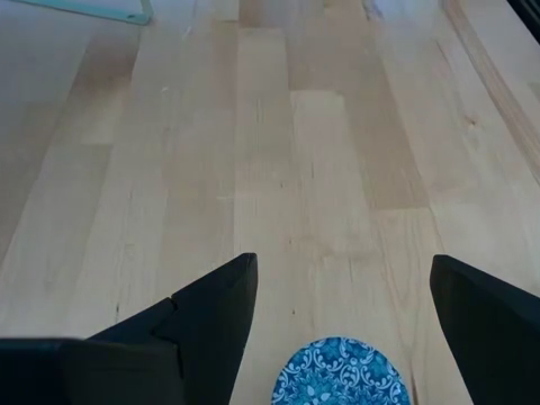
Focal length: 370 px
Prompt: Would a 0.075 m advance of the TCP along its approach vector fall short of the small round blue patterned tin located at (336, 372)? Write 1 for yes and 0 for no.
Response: 0

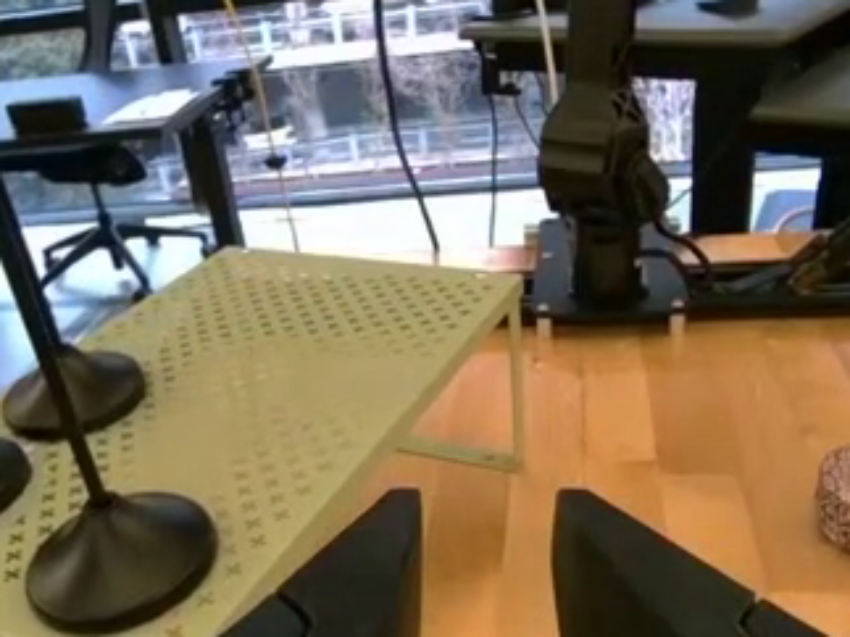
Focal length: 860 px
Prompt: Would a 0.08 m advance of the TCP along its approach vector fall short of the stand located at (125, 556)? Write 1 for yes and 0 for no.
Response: 1

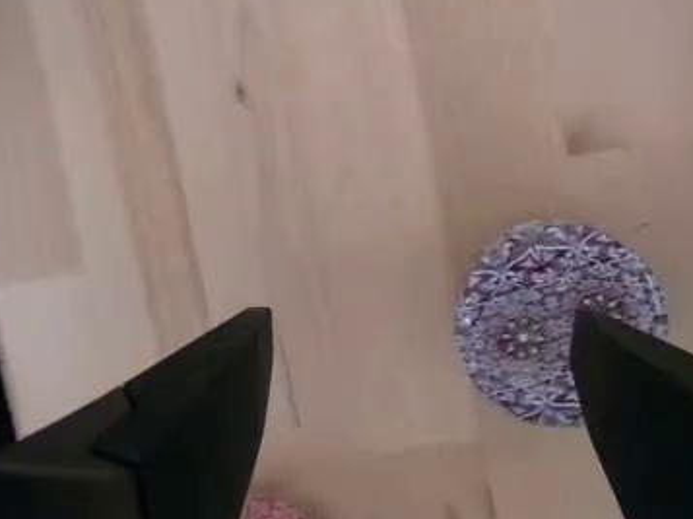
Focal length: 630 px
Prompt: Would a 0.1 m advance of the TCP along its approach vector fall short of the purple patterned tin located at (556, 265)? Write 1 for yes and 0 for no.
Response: 0

